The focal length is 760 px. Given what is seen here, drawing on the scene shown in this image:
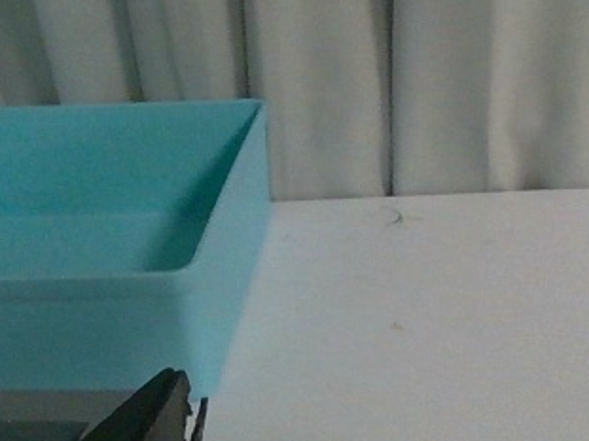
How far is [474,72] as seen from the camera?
58.5 centimetres

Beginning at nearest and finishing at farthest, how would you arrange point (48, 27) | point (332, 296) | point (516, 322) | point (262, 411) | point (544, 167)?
point (262, 411) < point (516, 322) < point (332, 296) < point (48, 27) < point (544, 167)

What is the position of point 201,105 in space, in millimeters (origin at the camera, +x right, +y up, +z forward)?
(-70, 90, 602)

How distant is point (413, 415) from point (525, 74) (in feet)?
0.996

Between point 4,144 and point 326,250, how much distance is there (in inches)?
10.85

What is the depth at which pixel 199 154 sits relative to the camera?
627 mm

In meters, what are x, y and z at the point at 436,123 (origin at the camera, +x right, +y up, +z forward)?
(0.119, 0.081, 0.620)

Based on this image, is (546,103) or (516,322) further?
(546,103)

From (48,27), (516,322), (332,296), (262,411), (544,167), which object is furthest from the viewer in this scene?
(544,167)

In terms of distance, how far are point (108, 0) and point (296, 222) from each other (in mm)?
226

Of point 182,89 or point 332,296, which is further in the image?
point 182,89

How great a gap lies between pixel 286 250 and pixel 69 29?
0.771ft

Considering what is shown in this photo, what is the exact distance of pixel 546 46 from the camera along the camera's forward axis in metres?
0.582

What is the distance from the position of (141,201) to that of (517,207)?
1.049ft

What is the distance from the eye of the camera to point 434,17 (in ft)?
1.843

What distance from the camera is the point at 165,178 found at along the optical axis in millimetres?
643

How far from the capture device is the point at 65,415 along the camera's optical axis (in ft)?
1.201

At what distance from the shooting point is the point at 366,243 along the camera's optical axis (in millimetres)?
604

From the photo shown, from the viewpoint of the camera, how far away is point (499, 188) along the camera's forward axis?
0.654 meters

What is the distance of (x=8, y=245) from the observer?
651 mm

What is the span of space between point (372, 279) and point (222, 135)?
168 mm

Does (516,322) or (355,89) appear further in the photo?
(355,89)

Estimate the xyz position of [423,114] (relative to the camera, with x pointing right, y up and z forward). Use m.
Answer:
(0.107, 0.088, 0.617)
